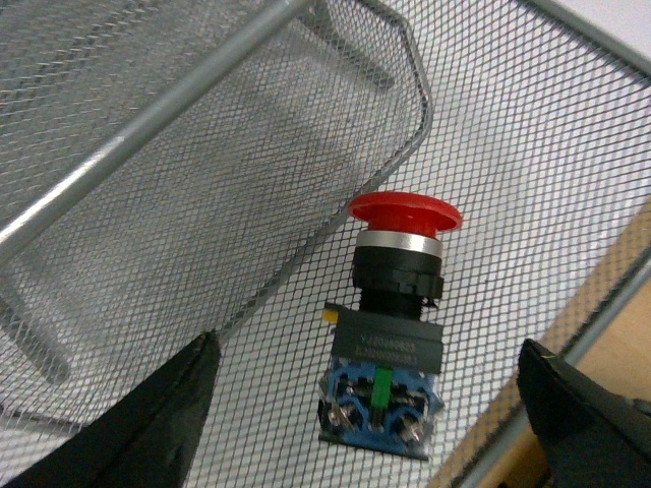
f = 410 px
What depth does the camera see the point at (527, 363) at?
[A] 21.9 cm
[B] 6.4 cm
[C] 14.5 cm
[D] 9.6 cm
[D] 9.6 cm
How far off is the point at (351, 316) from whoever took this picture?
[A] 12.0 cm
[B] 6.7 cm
[A] 12.0 cm
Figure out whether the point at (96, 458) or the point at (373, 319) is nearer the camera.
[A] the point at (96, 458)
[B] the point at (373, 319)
[A] the point at (96, 458)
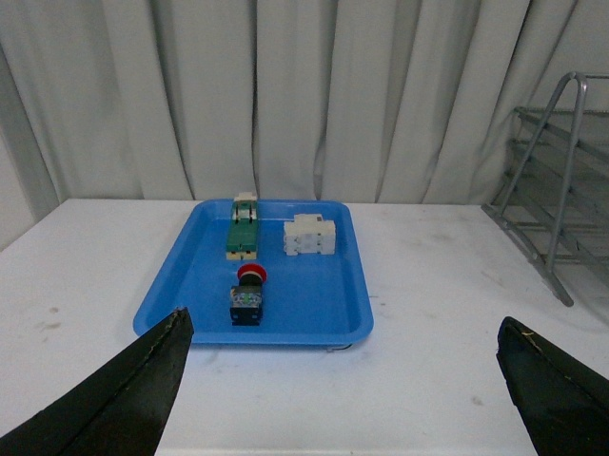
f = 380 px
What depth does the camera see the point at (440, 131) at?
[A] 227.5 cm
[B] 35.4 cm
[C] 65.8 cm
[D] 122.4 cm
[C] 65.8 cm
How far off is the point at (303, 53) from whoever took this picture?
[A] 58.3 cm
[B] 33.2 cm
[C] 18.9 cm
[A] 58.3 cm
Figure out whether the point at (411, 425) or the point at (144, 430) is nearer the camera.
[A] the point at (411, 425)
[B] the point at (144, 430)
[B] the point at (144, 430)
